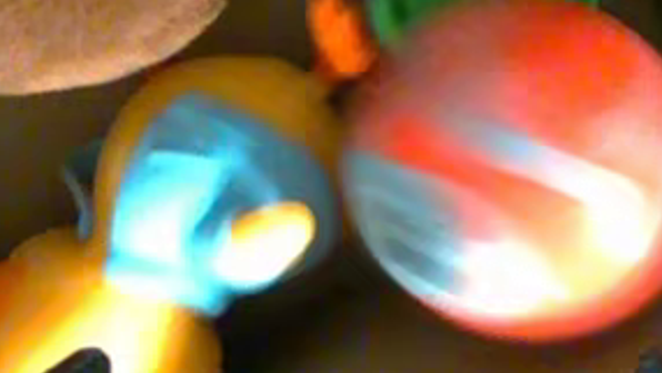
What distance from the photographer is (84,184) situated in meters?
0.17

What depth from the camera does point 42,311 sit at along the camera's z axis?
0.495ft

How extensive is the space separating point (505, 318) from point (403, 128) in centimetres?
3.6

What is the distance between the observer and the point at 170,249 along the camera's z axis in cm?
14.6

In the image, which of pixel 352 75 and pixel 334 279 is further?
pixel 334 279

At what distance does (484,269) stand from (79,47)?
0.07 m

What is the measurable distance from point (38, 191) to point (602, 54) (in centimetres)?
14.0

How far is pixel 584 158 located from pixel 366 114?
1.48 inches

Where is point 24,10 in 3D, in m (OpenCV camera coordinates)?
(-0.044, -0.025, 0.109)

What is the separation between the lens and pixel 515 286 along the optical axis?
0.12 m

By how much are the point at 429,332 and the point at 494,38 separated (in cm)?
7.1

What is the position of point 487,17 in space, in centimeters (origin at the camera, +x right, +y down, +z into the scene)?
(2.7, -2.9, 12.5)

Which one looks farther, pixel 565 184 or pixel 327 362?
pixel 327 362

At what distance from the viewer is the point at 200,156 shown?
142 millimetres

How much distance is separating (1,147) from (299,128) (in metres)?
0.09

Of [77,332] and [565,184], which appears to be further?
[77,332]

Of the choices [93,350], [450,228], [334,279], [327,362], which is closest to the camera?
[93,350]

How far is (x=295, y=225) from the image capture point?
0.447 feet

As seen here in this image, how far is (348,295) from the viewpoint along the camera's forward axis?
19.7cm

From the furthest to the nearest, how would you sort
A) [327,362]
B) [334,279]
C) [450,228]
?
[334,279] > [327,362] > [450,228]

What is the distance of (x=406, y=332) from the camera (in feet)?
0.56

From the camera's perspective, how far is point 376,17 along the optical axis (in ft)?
0.51

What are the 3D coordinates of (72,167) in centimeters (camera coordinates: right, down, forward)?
(-6.0, -0.5, 18.0)
